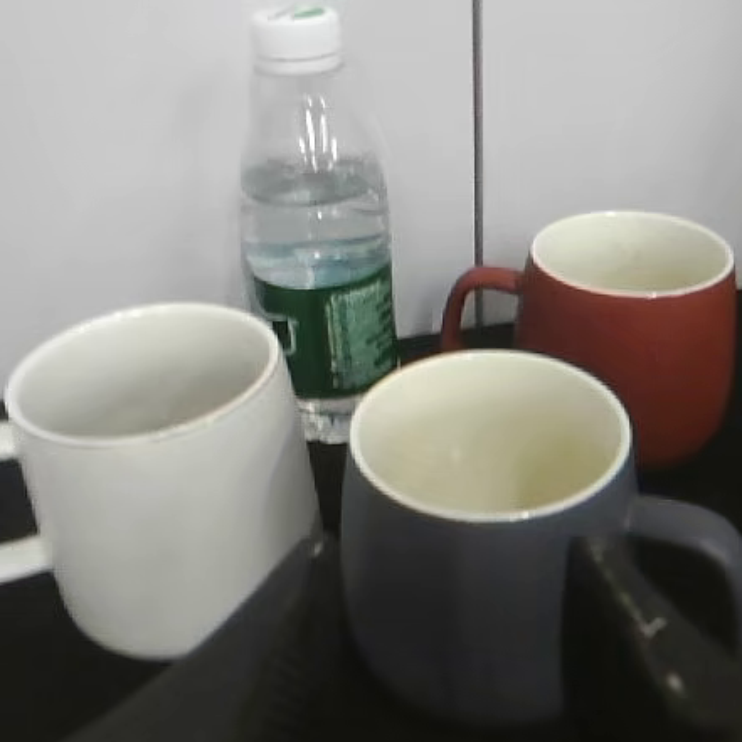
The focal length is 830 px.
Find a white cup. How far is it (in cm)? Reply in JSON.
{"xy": [159, 470], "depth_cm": 22.6}
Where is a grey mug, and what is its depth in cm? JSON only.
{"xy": [482, 519], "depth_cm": 19.5}
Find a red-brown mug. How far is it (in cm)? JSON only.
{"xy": [631, 318], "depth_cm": 29.1}
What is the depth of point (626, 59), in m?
0.376
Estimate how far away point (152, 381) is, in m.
0.273
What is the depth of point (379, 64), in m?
0.349
